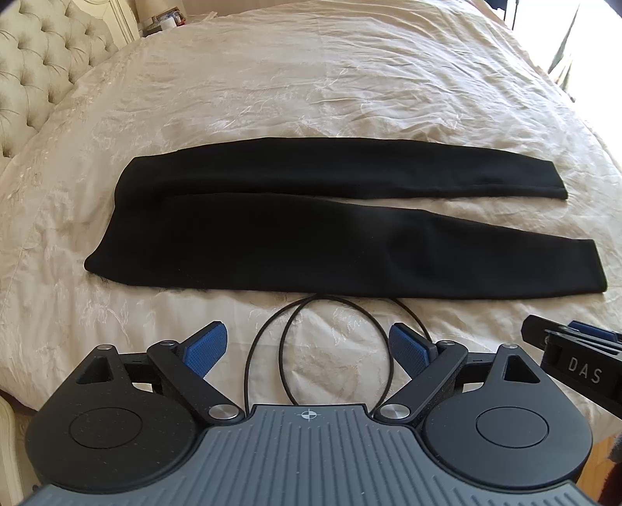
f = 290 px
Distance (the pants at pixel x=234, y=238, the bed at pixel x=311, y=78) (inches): 17.2
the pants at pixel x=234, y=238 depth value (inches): 13.9
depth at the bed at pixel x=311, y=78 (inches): 21.8
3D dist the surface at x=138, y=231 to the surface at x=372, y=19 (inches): 41.0
